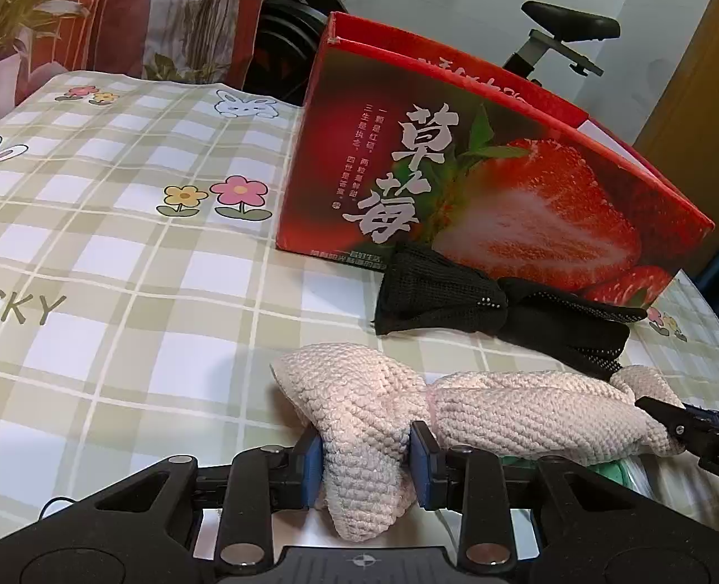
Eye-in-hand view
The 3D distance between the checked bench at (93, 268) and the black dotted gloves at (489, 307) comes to 227 mm.
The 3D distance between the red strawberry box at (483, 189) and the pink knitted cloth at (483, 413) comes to 130 mm.
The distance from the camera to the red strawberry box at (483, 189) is 224 mm.
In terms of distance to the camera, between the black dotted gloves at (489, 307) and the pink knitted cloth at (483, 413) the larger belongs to the black dotted gloves.
